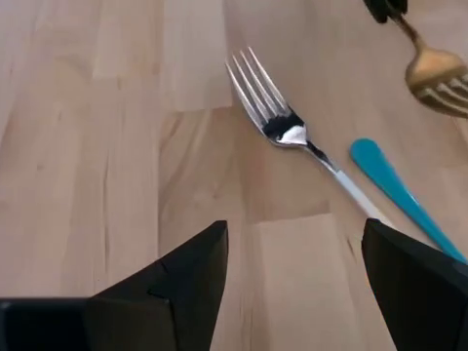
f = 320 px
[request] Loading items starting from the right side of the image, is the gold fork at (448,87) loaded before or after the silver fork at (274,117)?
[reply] before
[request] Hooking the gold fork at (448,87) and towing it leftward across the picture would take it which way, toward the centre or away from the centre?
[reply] toward the centre
